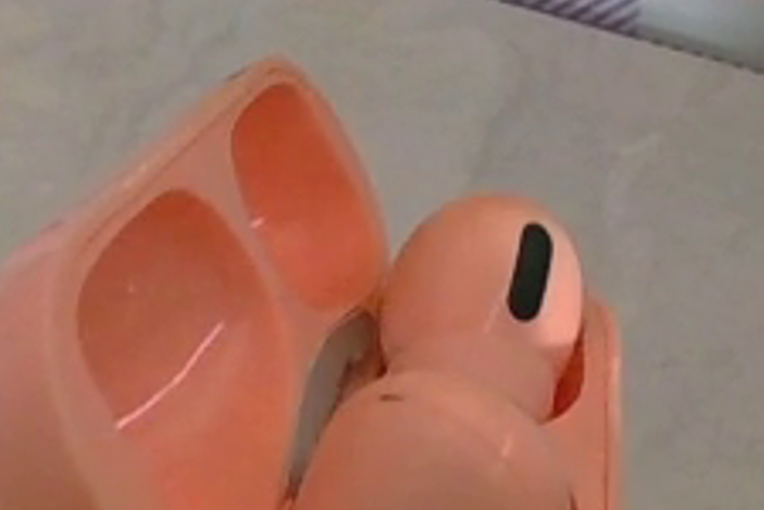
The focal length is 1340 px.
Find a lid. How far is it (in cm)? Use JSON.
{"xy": [140, 348], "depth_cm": 7.5}
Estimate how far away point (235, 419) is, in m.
0.077
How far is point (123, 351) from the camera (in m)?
0.074
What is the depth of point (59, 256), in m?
0.066
